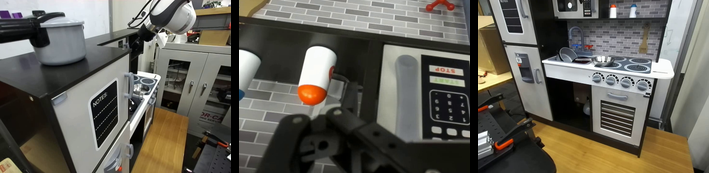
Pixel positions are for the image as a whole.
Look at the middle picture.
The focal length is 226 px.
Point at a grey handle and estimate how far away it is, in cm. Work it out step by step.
Position in the image: (407, 96)
Opposite edges: (396, 98), (418, 98)
Span in pixels = 418 - 396 = 22 px
Physical span ~ 1.7 cm
Depth = focal length * physical span / span in pixels = 226 * 1.7 / 22 = 17.5 cm
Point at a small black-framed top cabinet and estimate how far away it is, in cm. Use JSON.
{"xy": [370, 80], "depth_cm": 20.0}
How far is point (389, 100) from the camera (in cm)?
19.3
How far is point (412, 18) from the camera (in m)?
0.409
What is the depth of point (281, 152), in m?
0.087
